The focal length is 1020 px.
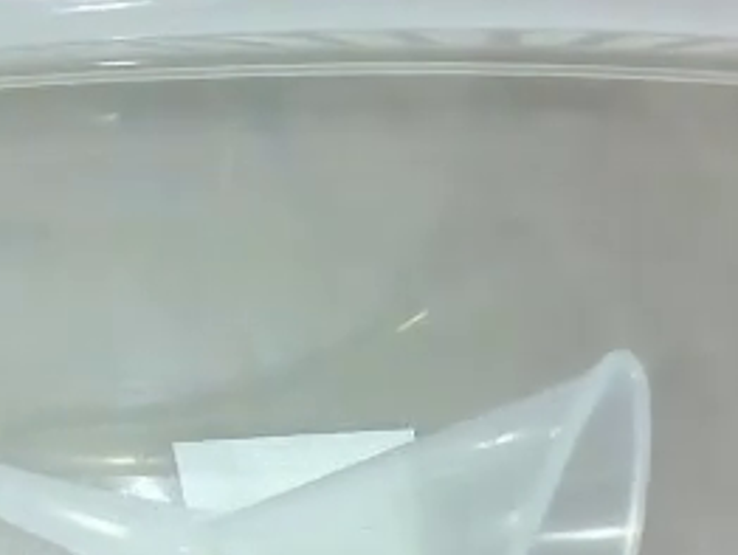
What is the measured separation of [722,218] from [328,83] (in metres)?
0.078

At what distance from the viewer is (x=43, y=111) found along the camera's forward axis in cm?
19.6

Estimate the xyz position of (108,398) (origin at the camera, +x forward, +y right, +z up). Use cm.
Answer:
(21.1, -5.5, -2.5)

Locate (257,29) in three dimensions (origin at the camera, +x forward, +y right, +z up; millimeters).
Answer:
(117, -13, 29)

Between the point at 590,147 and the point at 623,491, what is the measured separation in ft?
0.223

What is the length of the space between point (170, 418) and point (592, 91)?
0.355ft

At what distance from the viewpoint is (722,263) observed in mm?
187

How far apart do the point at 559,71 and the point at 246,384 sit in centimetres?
8.7

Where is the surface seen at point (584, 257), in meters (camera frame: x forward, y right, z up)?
(0.190, 0.041, 0.004)

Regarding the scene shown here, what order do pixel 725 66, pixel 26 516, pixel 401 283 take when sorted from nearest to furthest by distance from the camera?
pixel 725 66 → pixel 401 283 → pixel 26 516

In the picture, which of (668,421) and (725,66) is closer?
(725,66)

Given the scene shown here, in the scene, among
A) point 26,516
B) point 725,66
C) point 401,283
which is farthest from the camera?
point 26,516

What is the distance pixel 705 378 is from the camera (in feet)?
0.636

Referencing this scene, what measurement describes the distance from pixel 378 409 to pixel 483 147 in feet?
0.184

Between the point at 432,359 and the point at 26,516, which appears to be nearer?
the point at 432,359

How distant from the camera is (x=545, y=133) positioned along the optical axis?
18.5 cm

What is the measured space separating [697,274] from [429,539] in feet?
0.238

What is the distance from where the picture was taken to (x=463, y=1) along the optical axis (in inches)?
4.39

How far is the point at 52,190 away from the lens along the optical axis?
0.656 feet

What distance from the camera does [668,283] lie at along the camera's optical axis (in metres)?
0.189

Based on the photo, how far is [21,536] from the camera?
0.731 feet

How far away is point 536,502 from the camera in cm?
19.0

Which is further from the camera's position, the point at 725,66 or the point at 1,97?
the point at 1,97
